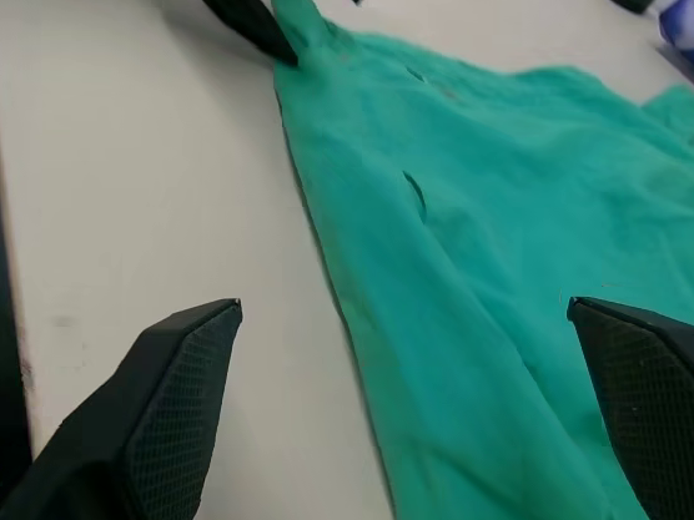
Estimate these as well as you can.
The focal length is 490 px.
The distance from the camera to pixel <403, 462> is 0.14 meters.
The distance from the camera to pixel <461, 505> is 0.13 meters.
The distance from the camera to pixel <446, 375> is 0.16 meters.
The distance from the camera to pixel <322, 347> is 0.16 meters.
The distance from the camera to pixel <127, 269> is 0.16 meters.
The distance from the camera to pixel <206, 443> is 0.08 meters.
